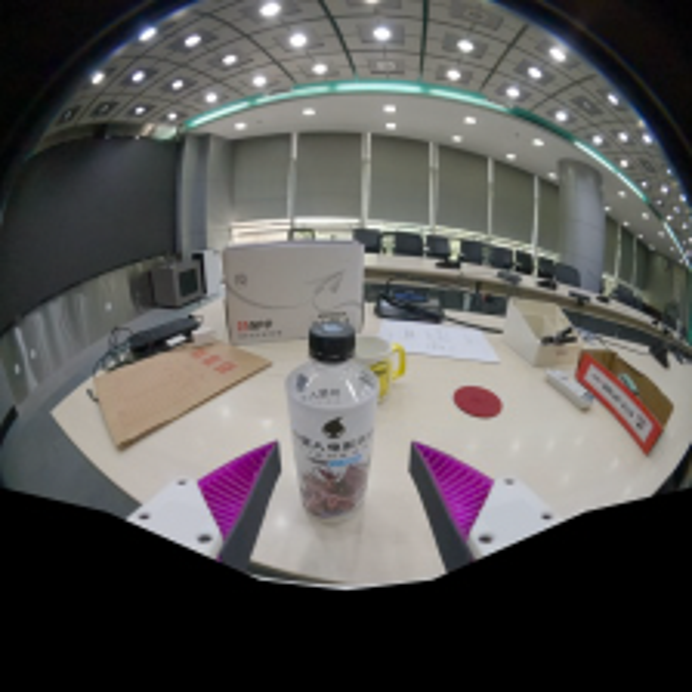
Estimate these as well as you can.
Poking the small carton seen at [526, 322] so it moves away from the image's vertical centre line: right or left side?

Left.

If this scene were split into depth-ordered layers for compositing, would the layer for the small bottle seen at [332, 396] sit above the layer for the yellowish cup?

Yes.

